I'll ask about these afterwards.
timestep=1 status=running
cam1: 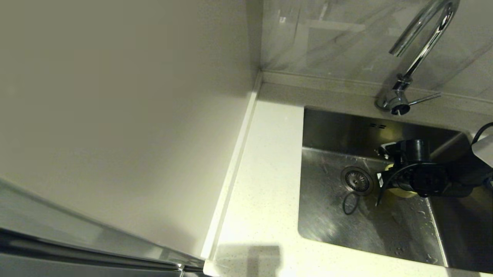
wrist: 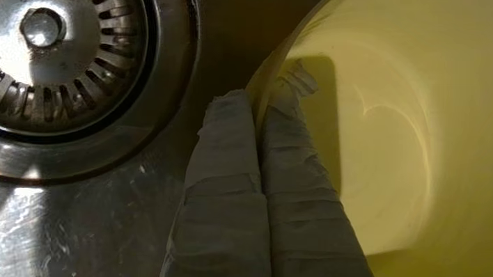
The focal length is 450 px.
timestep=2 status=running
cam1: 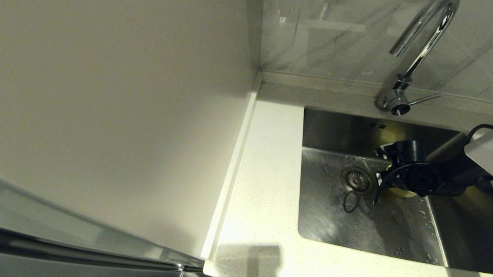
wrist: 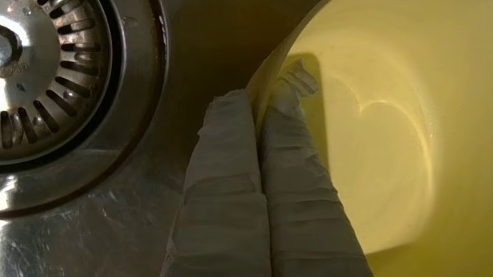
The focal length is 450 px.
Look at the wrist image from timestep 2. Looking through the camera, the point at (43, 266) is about eighteen centimetres away.
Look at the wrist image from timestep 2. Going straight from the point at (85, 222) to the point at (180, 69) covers eight centimetres.
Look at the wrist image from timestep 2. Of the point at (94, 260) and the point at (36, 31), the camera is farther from the point at (94, 260).
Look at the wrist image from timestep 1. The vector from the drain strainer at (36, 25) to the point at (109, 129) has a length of five centimetres.
